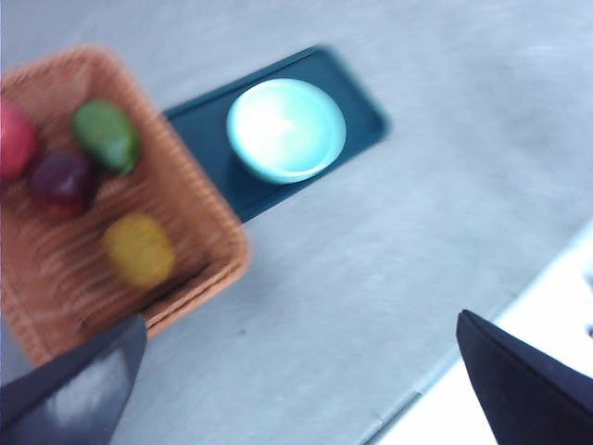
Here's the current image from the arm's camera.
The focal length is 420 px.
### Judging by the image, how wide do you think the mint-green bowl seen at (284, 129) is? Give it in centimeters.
12.1

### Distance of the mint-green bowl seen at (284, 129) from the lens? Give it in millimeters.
508

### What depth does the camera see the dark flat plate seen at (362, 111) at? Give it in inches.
21.9

